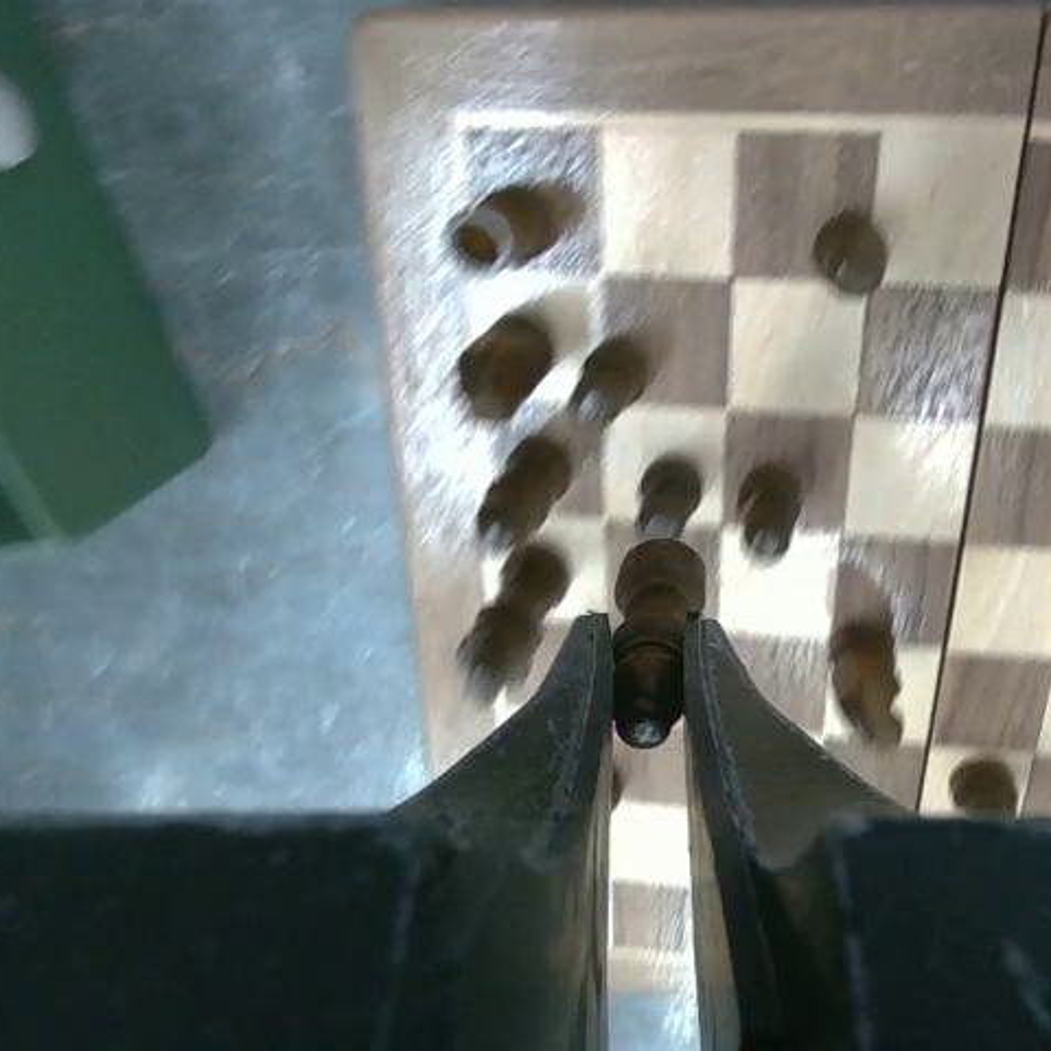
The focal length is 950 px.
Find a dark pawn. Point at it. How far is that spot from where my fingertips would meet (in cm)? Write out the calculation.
Where the fingertips would meet: pixel (650, 639), depth ≈ 14.9 cm
Dark pawn: pixel (502, 366), depth ≈ 19.3 cm
Forward = object depth − fingertip depth = 19.3 − 14.9 = 4.4 cm
Right of the fingertips ≈ -3.1 cm
Down from the fingertips ≈ -5.0 cm
Total distance = √(forward² + right² + down²) = √(4.4² + (-3.1)² + (-5.0)²) = 7.3 cm
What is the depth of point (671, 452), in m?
0.230
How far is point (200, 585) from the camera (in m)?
0.295
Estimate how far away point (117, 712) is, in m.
0.322
